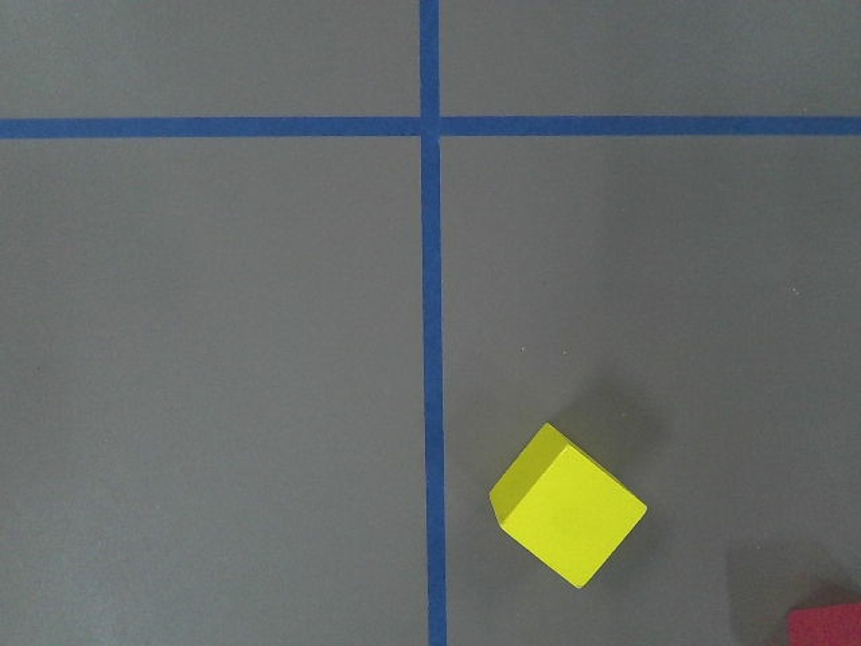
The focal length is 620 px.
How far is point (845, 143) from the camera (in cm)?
33.1
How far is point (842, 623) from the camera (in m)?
0.336
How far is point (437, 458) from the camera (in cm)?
33.4
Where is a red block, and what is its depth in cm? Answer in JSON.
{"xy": [836, 625], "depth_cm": 33.7}
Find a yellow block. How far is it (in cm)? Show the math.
Pixel: (557, 501)
Edges: (511, 464), (614, 549)
Apparent size = √((614 - 511)² + (549 - 464)²) = 134 px
Physical size ≈ 6.5 cm
Distance from the camera = focal length · physical size / apparent size = 620 · 6.5 / 134 = 30.1 cm
